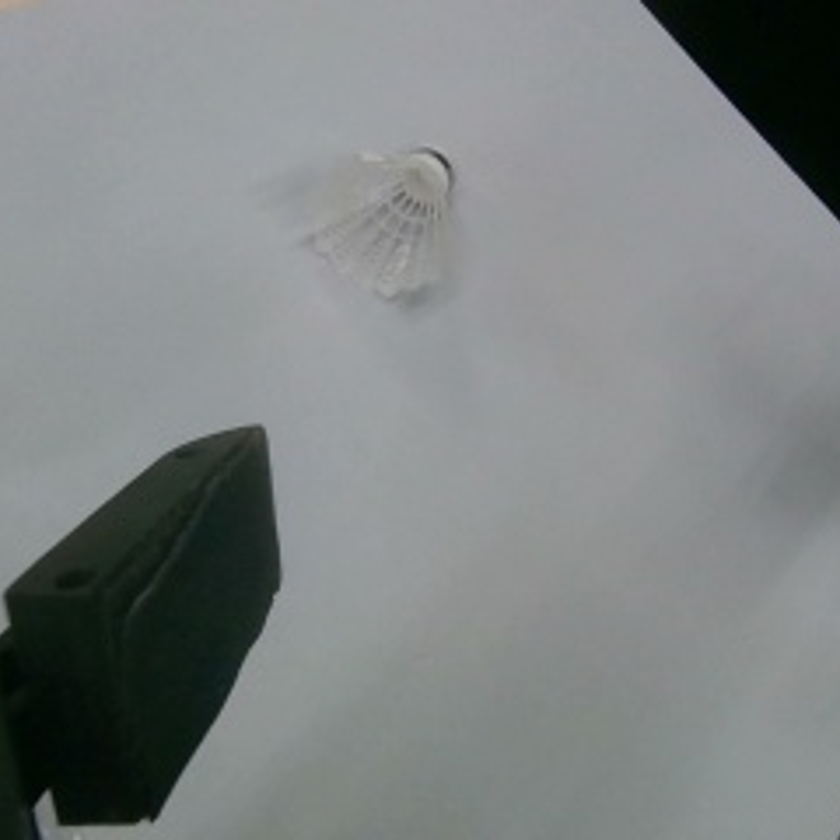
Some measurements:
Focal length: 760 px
* **true width of the white shuttlecock:** 0.06 meters
